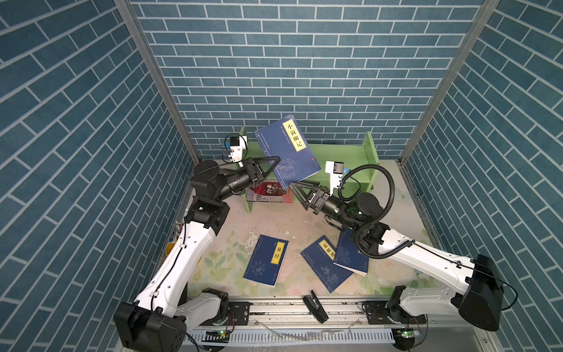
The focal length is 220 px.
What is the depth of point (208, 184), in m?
0.481
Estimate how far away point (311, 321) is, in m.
0.742
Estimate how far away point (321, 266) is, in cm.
85.4
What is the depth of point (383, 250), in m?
0.528
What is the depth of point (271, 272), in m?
0.831
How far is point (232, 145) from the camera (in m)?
0.590
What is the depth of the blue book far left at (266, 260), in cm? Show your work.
Opposite edges: (251, 255), (282, 264)
True size ≈ 13.4 cm
Size in pixels = sqrt((282 - 251)^2 + (264 - 255)^2) = 32 px
Distance from the camera = focal length * true size / size in pixels = 220 * 13.4 / 32 = 92.1 cm
